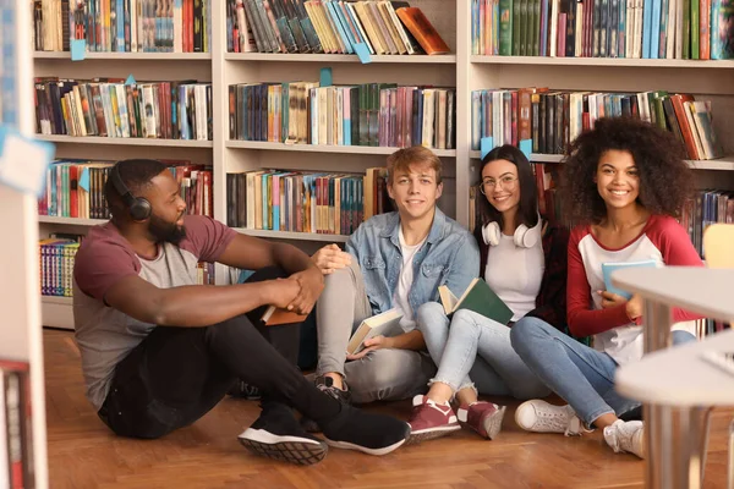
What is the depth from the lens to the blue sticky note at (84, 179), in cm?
478.1
